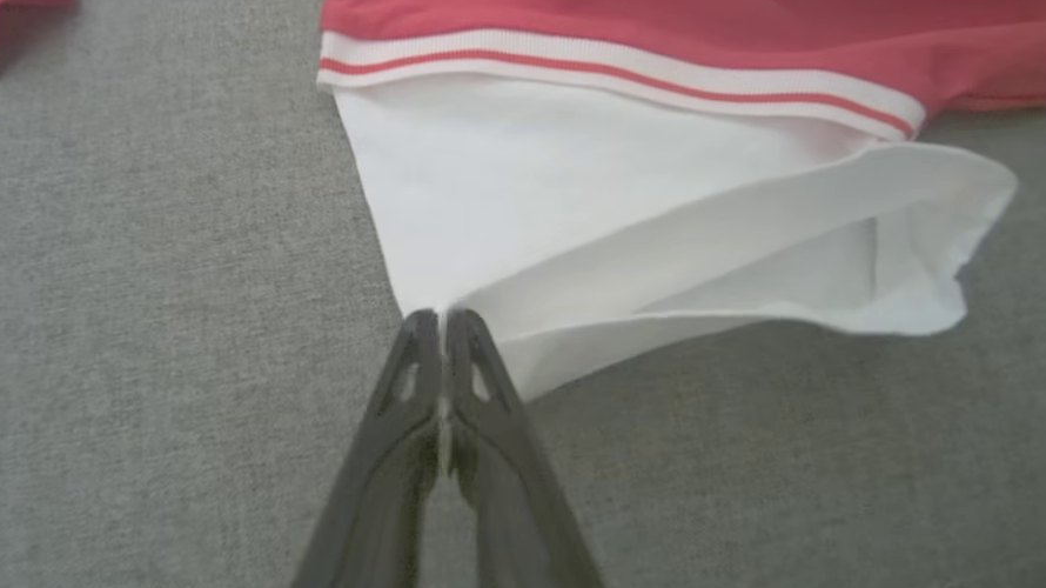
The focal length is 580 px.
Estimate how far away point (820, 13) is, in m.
0.16
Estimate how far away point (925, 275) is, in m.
0.13
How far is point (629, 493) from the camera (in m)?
0.12
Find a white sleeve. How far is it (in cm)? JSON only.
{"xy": [630, 216], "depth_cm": 14.2}
